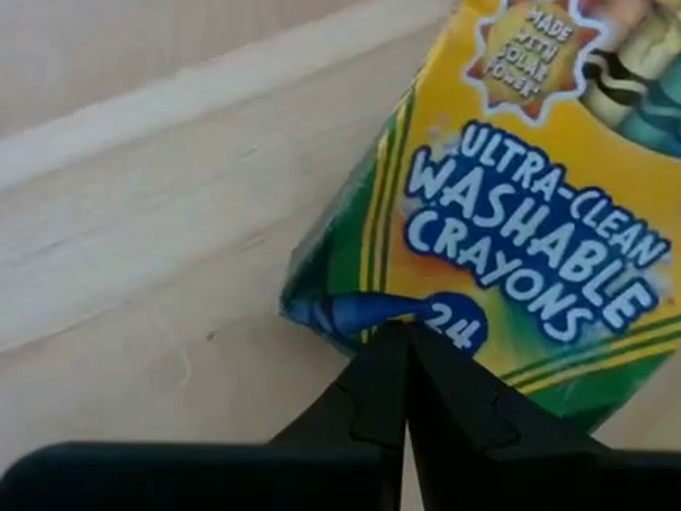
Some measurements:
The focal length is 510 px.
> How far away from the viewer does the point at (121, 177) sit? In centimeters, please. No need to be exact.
Roughly 12 cm
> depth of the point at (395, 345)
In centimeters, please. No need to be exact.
Roughly 9 cm
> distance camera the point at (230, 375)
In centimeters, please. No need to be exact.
Roughly 11 cm
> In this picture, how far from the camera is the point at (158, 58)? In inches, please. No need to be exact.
Roughly 5 in
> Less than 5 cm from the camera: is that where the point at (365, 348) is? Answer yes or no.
No
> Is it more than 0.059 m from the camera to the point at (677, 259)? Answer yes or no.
Yes
